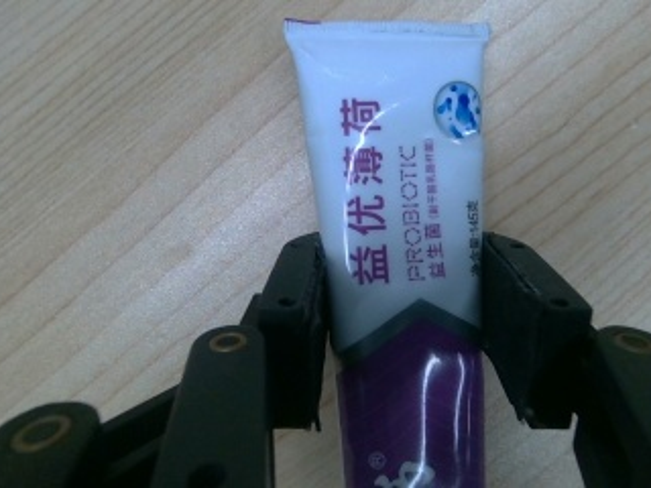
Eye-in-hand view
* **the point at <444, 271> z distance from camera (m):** 0.08
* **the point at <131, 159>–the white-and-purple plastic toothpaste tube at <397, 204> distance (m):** 0.07
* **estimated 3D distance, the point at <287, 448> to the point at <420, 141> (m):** 0.09
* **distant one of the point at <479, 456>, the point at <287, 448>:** point at <287, 448>
